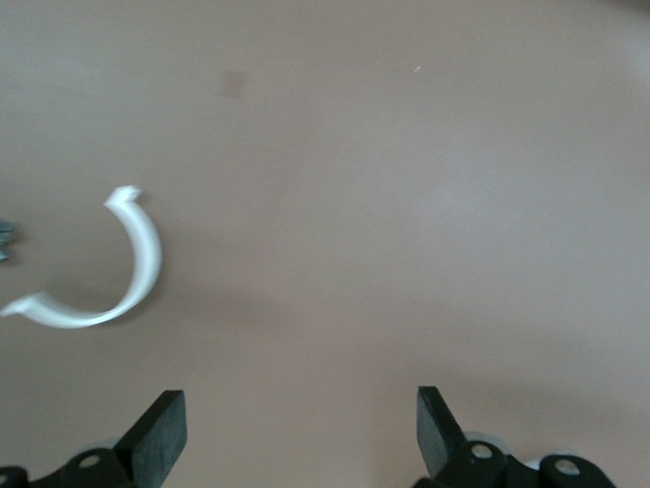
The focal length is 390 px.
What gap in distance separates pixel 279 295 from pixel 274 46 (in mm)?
291

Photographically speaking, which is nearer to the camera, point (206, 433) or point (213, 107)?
point (213, 107)

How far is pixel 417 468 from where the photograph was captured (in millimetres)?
526

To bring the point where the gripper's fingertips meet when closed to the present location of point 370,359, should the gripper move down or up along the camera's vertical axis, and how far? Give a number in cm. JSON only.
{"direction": "down", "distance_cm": 7.9}

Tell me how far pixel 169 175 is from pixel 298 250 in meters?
0.174

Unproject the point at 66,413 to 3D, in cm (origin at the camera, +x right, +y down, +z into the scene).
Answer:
(-32.3, 20.4, 48.2)

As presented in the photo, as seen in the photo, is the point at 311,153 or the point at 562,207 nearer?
the point at 311,153

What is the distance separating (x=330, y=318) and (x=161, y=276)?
0.691 ft

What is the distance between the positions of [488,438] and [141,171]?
1.833ft

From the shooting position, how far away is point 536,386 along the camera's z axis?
0.524m

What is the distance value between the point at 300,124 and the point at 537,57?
0.981 ft

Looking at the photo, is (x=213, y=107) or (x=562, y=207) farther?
(x=562, y=207)

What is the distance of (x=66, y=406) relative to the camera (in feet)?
1.578

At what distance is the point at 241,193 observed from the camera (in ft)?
1.527

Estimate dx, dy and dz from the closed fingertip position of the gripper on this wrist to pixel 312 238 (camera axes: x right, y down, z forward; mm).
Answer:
(-9, -74, 314)

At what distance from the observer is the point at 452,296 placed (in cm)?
50.0

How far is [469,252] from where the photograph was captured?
0.495 metres

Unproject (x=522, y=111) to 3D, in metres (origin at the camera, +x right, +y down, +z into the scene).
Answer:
(0.238, -0.168, 0.478)

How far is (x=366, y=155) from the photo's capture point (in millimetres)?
471

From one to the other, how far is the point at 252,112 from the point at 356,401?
38.0cm

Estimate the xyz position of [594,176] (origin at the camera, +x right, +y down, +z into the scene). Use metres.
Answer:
(0.338, -0.091, 0.495)

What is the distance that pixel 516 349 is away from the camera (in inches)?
20.30

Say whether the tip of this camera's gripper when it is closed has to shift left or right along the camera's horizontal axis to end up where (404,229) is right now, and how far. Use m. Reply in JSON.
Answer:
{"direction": "right", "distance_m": 0.105}

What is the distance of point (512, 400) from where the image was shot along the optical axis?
52.4 centimetres

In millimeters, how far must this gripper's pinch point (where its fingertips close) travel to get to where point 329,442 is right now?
398
